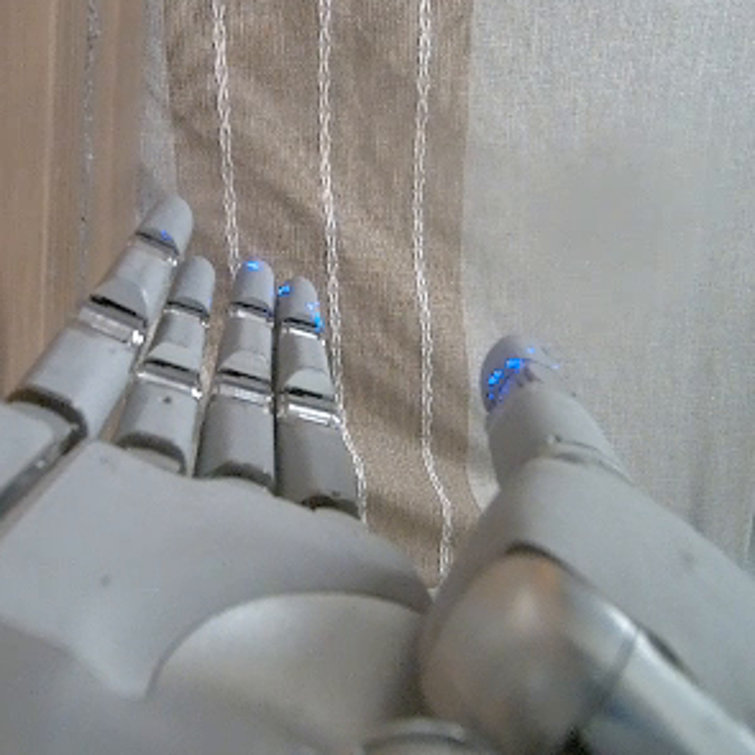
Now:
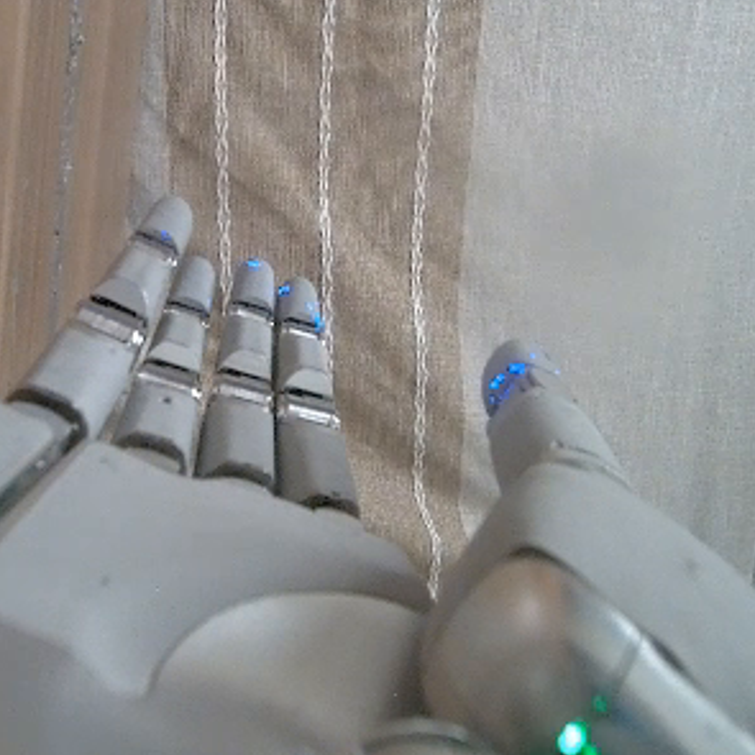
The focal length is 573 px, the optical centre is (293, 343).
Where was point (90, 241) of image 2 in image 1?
[109, 227]
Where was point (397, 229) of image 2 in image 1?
[398, 203]
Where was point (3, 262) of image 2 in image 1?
[44, 246]
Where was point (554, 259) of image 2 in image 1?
[551, 227]
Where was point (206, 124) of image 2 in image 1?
[208, 110]
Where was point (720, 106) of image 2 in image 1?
[709, 68]
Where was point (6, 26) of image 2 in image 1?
[40, 25]
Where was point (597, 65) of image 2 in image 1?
[588, 33]
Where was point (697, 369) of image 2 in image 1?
[693, 328]
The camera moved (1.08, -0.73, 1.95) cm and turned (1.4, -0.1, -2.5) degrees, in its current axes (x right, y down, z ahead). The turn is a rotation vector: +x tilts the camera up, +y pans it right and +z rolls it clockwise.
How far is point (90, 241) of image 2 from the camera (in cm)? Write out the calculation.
Same point in image 1: (109, 227)
Lens distortion: small, but non-square pixels can throw off triangulation
Depth by eye ≈ 39.5 cm
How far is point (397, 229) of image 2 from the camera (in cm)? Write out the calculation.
Same point in image 1: (398, 203)
Lens distortion: small, but non-square pixels can throw off triangulation
Depth by eye ≈ 60.8 cm
